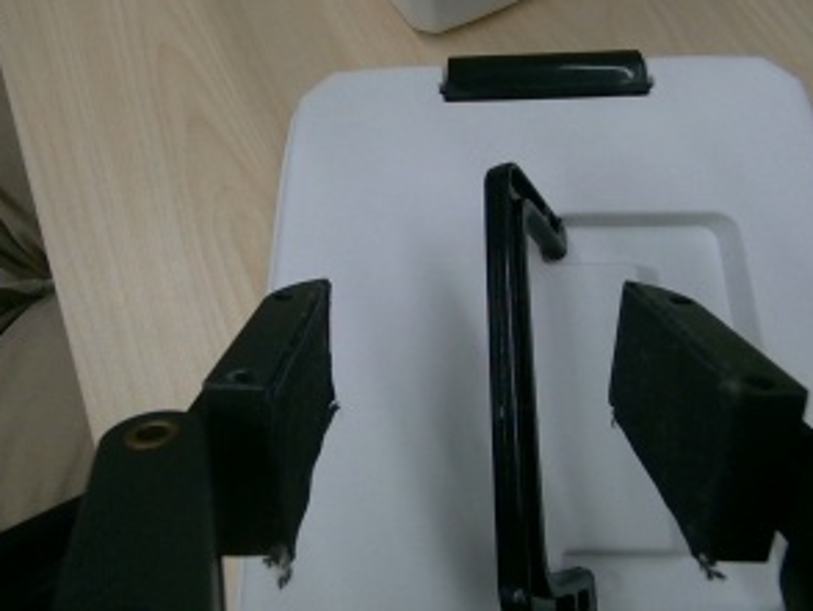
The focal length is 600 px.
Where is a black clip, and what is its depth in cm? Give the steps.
Pixel: (546, 76)
Edges: (443, 80), (647, 72)
Size in pixels = sqrt((647 - 443)^2 + (80 - 72)^2) = 204 px
Real size ≈ 7.1 cm
Distance = focal length * real size / size in pixels = 600 * 7.1 / 204 = 20.9 cm
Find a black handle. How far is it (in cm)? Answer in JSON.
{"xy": [512, 363], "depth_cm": 13.4}
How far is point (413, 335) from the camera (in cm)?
18.9
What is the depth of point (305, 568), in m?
0.168
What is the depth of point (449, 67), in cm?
21.4
